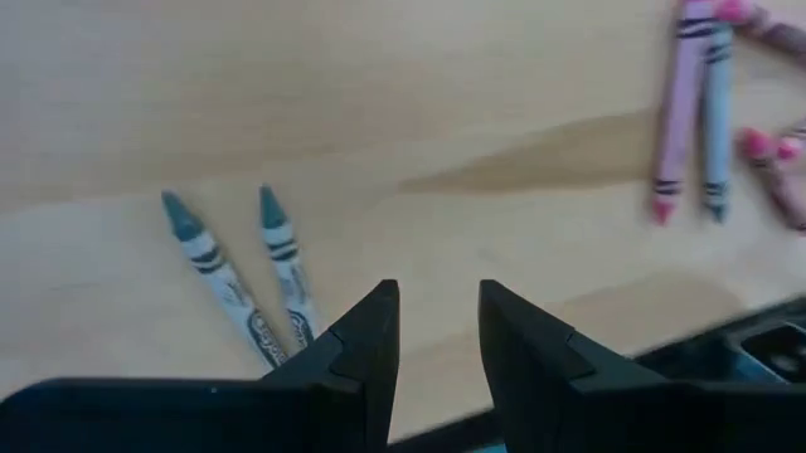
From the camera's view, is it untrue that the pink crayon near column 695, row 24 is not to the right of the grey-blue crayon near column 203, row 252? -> yes
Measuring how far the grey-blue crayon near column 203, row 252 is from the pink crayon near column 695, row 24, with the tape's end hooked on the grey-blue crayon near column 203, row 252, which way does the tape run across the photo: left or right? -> right
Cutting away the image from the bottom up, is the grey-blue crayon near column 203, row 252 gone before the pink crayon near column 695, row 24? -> yes
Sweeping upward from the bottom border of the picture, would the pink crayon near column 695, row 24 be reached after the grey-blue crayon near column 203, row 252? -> yes
